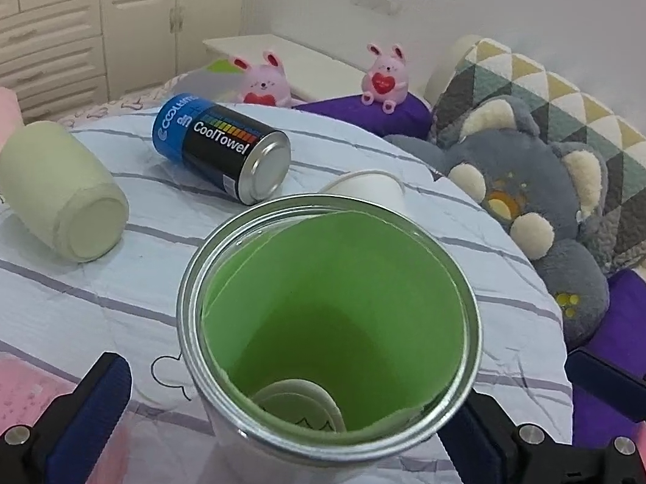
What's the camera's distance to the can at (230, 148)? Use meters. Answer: 0.271 m
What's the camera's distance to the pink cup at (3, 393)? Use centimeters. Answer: 12.0 cm
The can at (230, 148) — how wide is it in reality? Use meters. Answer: 0.058 m
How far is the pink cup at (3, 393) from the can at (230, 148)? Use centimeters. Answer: 21.9 cm
